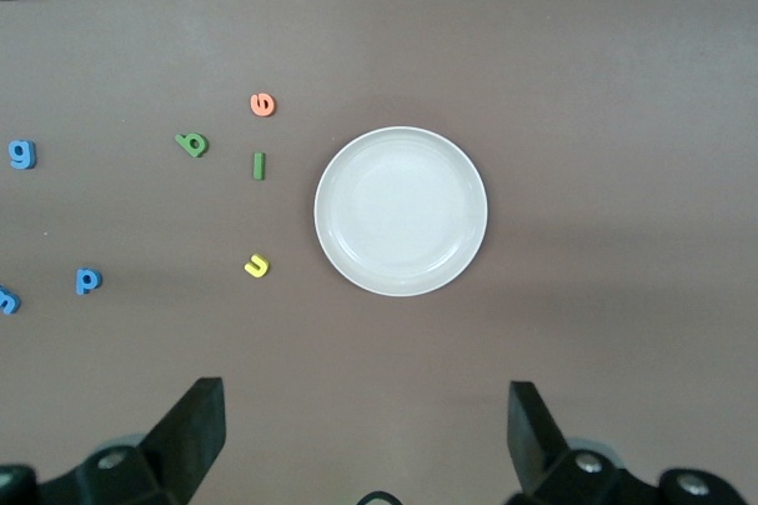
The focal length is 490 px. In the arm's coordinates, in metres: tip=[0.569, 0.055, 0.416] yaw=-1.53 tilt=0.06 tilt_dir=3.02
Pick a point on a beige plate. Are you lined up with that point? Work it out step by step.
Beige plate: pixel (400, 211)
Where the gripper would land: (393, 205)
Error right in the image ≈ 0.008 m
Error up in the image ≈ -0.008 m
Image right, in the arm's axes = (cos(yaw), sin(yaw)) = (cos(-1.53), sin(-1.53)) = (0.041, -0.999)
Image up, in the arm's axes = (-sin(yaw), cos(yaw)) = (0.999, 0.041)
Move = error right · image right + error up · image up = 0.008 · (0.041, -0.999) + (-0.008) · (0.999, 0.041) = (-0.008, -0.008) m
Goal = tip + move = (0.569, 0.055) + (-0.008, -0.008) = (0.561, 0.047) m
Length of the move = √((-0.008)² + (-0.008)²) = 0.011 m
Lined up (within 0.02 m)? 0.011 < 0.02, so yes
